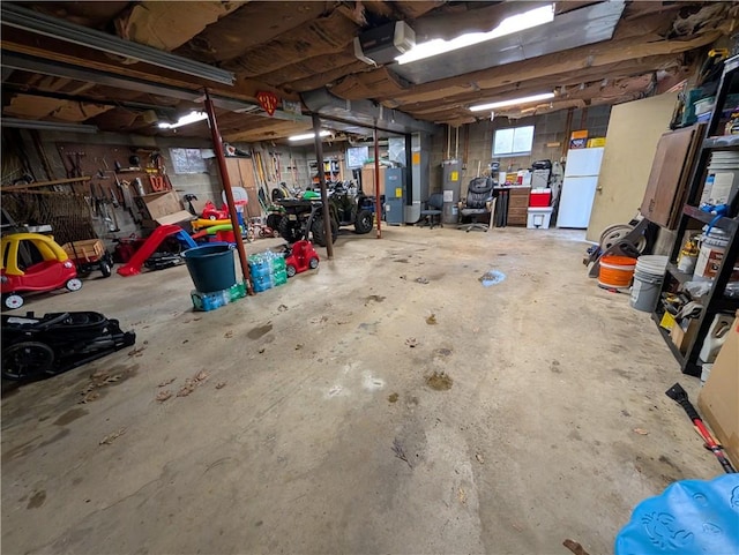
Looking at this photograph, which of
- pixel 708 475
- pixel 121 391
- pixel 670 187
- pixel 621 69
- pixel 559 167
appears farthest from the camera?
pixel 559 167

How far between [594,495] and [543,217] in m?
6.17

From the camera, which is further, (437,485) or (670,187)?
(670,187)

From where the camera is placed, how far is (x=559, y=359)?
1935mm

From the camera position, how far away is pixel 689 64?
9.80 ft

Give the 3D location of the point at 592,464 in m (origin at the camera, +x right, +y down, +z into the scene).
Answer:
(1.00, 0.84, 1.24)

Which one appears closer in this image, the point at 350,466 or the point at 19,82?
the point at 350,466

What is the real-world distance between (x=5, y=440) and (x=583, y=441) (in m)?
3.05

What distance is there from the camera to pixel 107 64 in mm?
2096

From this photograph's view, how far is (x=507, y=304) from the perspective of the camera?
277cm

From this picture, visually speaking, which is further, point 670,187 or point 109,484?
point 670,187

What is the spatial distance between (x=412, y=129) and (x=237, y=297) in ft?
17.1

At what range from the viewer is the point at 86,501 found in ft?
3.95

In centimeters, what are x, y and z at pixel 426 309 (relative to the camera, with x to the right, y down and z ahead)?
(56, 32, 273)

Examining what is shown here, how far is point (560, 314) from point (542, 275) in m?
1.10

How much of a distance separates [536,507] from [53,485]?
2120 millimetres

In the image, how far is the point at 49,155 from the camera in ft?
14.9

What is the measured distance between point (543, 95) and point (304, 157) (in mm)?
7525

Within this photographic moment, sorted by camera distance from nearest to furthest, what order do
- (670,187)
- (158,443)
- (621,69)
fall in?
(158,443), (670,187), (621,69)

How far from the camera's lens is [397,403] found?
1.64 meters

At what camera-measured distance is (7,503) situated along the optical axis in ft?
3.97

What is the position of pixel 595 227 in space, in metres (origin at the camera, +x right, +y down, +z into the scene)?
(3.59, -0.79, 4.43)

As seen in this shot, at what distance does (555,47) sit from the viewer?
2.55 m
